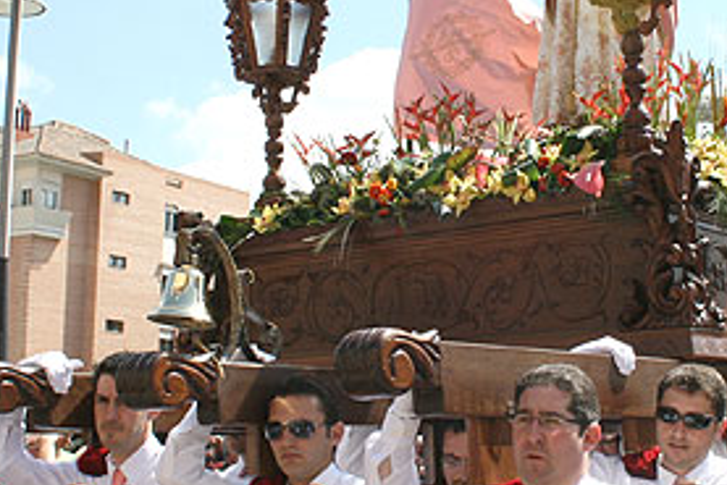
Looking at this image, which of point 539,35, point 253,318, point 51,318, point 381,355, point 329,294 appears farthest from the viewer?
point 51,318

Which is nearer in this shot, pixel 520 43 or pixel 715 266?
pixel 715 266

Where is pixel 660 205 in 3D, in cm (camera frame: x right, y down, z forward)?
(133, -16, 597)

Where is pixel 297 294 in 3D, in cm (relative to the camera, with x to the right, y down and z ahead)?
(-36, 29, 749)

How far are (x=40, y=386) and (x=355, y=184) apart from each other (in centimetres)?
286

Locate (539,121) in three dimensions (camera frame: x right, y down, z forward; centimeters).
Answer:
(116, -80, 885)

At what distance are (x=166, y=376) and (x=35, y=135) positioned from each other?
46820 millimetres

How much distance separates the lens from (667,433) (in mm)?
4383

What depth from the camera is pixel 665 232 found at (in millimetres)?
5946

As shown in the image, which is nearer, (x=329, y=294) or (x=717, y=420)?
(x=717, y=420)

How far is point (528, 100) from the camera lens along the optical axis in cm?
965

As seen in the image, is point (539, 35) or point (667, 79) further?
point (539, 35)

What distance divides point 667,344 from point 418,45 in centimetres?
449

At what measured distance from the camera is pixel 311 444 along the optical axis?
444 cm

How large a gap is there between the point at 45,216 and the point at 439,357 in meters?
42.9

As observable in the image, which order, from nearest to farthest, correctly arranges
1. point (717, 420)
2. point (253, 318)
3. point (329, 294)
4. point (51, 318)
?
point (717, 420) → point (253, 318) → point (329, 294) → point (51, 318)

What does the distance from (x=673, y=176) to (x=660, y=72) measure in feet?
5.18

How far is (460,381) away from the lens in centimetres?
391

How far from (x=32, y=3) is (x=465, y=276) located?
7.30 m

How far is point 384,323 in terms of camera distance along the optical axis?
23.1ft

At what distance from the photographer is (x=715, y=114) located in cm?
716

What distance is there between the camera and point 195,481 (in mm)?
4507

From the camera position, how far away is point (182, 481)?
14.7 feet
